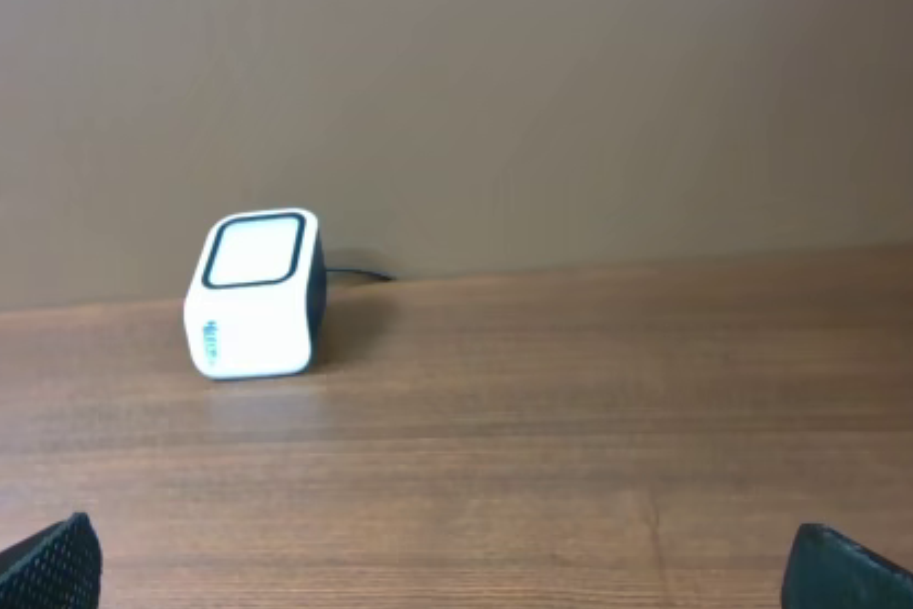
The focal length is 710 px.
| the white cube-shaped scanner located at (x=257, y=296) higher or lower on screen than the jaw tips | higher |
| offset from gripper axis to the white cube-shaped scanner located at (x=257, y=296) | 0.132 m left, 0.136 m down |
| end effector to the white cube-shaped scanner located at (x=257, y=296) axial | 0.380 m |
